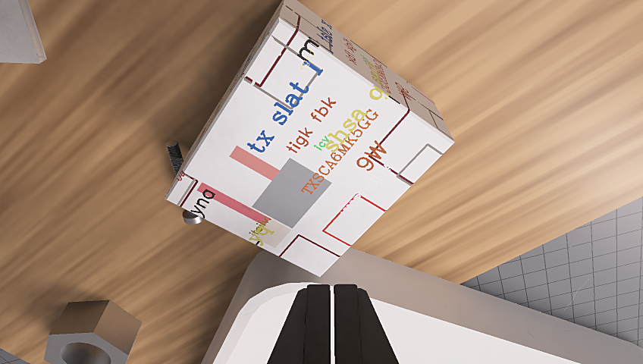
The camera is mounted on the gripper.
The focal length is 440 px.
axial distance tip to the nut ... 6 centimetres
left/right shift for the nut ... Left: 11 centimetres
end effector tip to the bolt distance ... 9 centimetres
